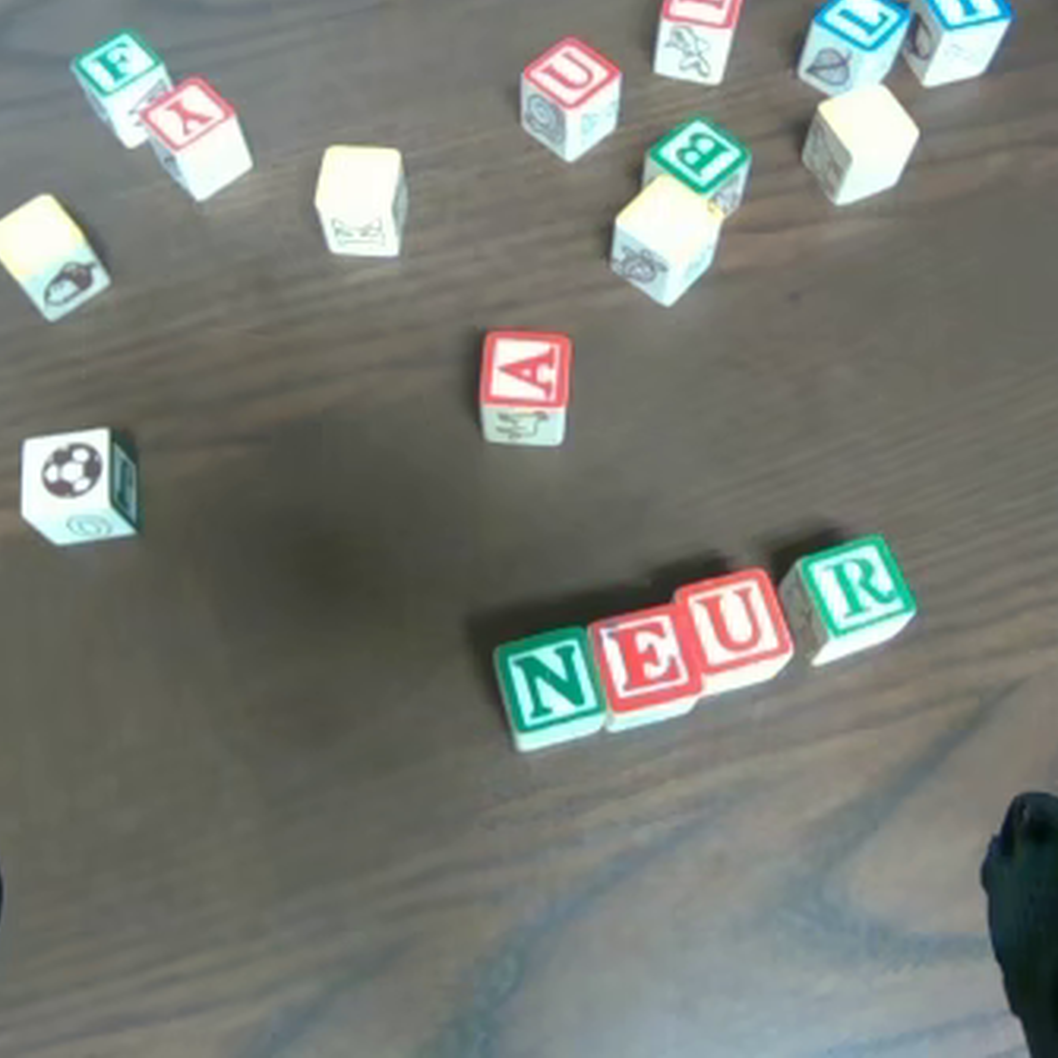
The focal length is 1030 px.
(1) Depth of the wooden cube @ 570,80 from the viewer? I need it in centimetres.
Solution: I'd say 41.1 centimetres.
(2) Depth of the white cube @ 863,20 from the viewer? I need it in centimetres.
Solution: I'd say 41.6 centimetres.
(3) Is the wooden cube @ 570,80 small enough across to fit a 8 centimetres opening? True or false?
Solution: true
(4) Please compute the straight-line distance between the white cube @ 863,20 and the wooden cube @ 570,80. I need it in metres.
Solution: Somewhere around 0.124 metres.
